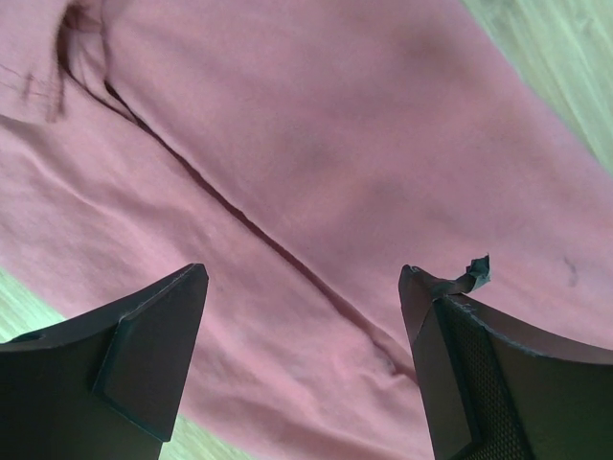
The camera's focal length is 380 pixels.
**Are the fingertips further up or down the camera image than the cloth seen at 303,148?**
Down.

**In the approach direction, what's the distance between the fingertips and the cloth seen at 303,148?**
5.3 centimeters.

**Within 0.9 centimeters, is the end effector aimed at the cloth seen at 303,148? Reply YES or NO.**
NO.

